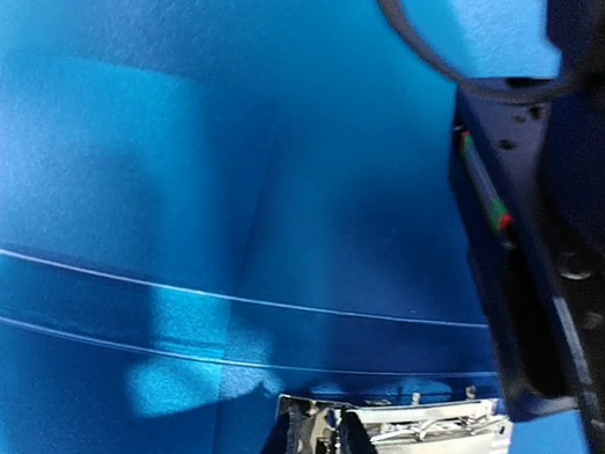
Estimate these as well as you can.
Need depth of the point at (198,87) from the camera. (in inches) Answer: Maybe 4.0 in.
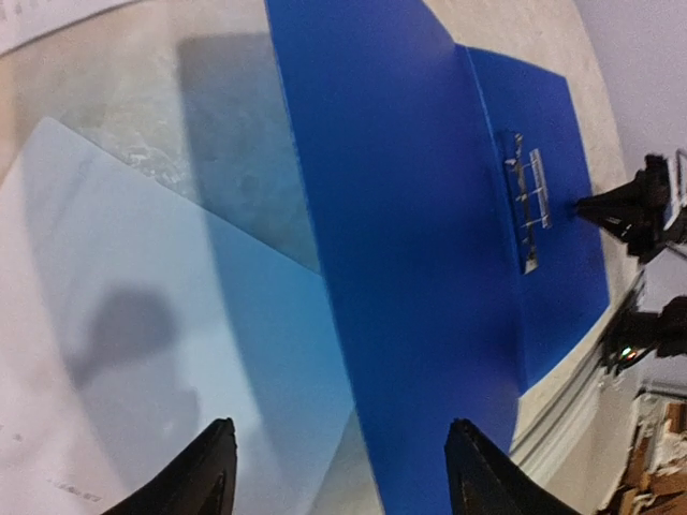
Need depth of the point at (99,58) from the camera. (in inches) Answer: Maybe 5.1 in.
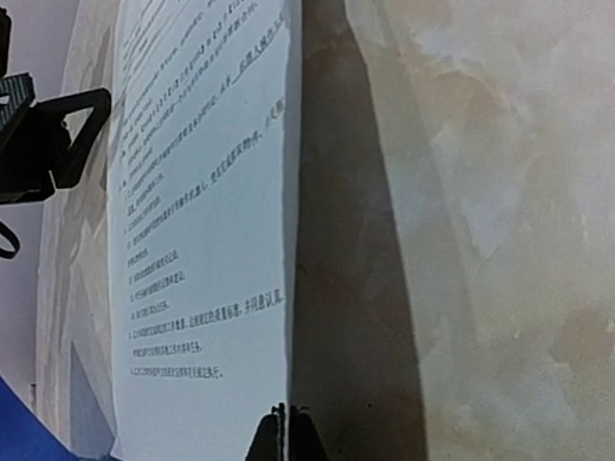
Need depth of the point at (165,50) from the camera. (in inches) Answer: Maybe 7.9 in.
